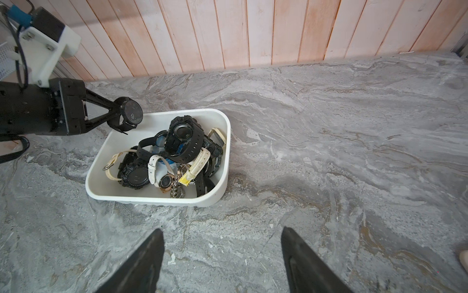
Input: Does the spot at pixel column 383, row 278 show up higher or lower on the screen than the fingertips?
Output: The spot at pixel column 383, row 278 is lower in the 2D image.
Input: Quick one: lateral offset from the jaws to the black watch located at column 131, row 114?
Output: It comes to 15.5 cm to the left.
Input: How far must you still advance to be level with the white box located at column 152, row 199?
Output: 11.2 cm in the pointing direction.
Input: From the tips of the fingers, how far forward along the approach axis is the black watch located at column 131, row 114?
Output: 19.9 cm along the approach axis.
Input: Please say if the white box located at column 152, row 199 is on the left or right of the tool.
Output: Left for the white box located at column 152, row 199.
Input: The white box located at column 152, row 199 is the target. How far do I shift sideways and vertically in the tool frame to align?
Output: The gripper should go 10.4 cm to the left and 8.1 cm down.
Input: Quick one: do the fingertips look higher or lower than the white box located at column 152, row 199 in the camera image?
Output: In the camera image, the fingertips appear lower than the white box located at column 152, row 199.
